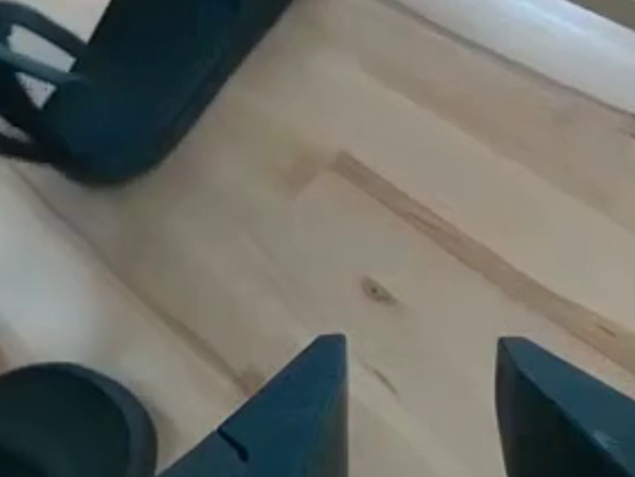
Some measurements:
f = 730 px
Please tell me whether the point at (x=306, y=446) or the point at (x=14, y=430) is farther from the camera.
The point at (x=14, y=430).
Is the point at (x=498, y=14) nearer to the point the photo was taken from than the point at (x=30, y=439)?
No.
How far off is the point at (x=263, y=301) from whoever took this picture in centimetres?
34.7 centimeters.
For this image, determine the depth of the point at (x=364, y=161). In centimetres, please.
37.2 centimeters.
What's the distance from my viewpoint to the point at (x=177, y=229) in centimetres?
38.1 centimeters.
